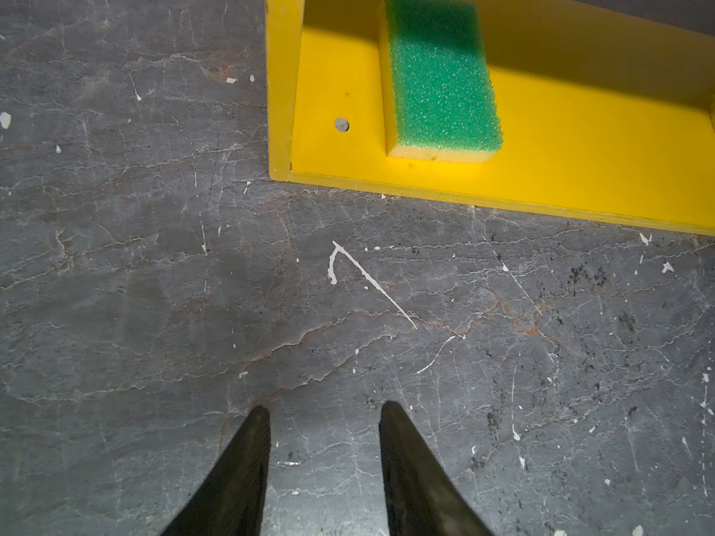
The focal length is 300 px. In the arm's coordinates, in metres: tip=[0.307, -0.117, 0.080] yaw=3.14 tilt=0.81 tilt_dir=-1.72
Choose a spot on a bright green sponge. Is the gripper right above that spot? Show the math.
Bright green sponge: at (441, 78)
Spot straight below the gripper: (303, 403)
Offset right in the image ≈ 0.081 m
Offset up in the image ≈ 0.178 m
Image right, in the arm's axes = (cos(yaw), sin(yaw)) = (cos(3.14), sin(3.14)) = (-1.000, 0.002)
Image up, in the arm's axes = (-sin(yaw), cos(yaw)) = (-0.002, -1.000)
Move = offset right * image right + offset up * image up = 0.081 * (-1.000, 0.002) + 0.178 * (-0.002, -1.000) = (-0.081, -0.178) m
New position = tip + move = (0.307, -0.117) + (-0.081, -0.178) = (0.226, -0.295) m
Distance to move = sqrt((-0.081)^2 + (-0.178)^2) = 0.196 m
Lined up (within 0.02 m)? 0.196 >= 0.02, so no
